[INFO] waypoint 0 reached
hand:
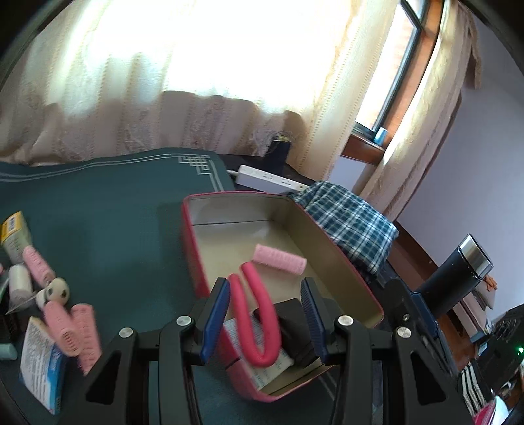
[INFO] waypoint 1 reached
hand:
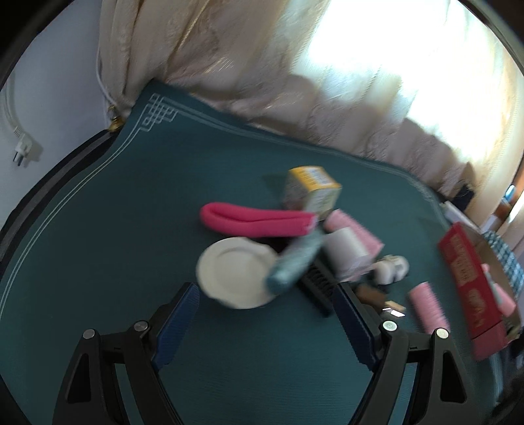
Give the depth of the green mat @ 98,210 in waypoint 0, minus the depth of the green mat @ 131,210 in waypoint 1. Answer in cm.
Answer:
3.4
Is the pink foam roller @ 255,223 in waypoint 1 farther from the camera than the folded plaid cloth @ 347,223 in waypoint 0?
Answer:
Nope.
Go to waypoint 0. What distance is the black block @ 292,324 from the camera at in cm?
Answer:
18.1
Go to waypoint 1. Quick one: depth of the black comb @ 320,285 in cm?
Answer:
16.7
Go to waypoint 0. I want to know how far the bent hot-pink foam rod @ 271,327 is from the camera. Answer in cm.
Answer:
16.7
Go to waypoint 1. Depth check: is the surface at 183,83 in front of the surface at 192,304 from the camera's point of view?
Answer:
Nope.
